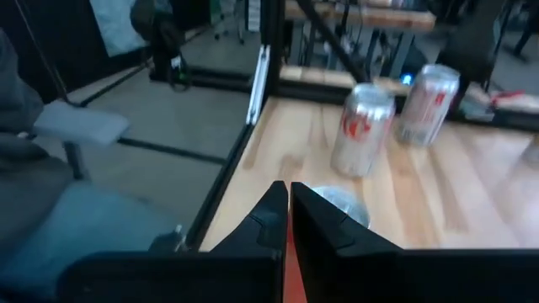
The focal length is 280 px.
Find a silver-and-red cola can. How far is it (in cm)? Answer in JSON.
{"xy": [369, 105], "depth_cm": 33.9}
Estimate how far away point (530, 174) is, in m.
0.431
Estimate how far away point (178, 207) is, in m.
1.392
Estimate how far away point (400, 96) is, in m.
0.593
